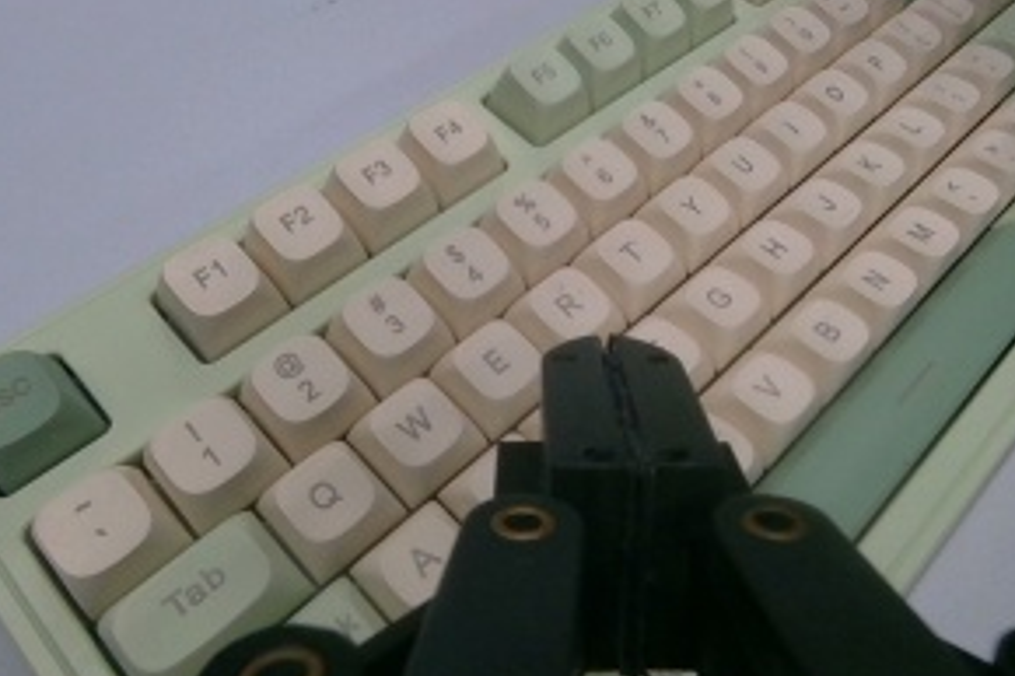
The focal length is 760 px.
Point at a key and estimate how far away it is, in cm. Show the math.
Location: (579, 306)
Edges: (539, 346), (601, 284)
Size in pixels = sqrt((601 - 539)**2 + (346 - 284)**2) = 88 px
Physical size ~ 1.8 cm
Distance from the camera = focal length * physical size / size in pixels = 760 * 1.8 / 88 = 15.5 cm
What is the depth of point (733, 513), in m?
0.071
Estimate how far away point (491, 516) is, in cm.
7.2
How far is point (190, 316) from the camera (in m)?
0.135
